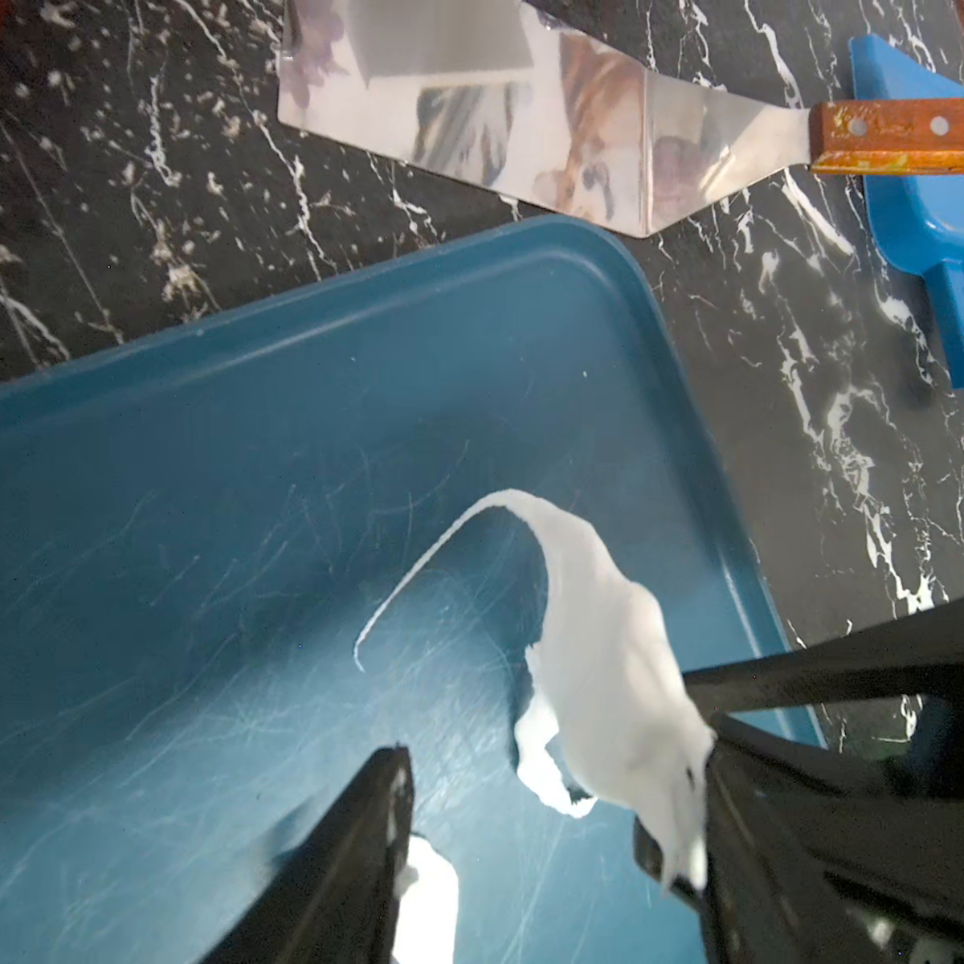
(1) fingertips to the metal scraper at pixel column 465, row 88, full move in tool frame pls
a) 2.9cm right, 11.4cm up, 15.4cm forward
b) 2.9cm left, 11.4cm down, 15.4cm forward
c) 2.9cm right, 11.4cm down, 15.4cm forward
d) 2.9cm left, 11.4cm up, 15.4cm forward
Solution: d)
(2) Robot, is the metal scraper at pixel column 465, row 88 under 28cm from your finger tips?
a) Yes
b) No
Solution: a)
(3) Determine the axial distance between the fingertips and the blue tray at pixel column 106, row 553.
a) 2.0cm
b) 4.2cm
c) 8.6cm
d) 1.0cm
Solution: b)
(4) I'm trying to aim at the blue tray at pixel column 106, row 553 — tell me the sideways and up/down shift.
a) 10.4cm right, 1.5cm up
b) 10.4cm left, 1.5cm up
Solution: b)
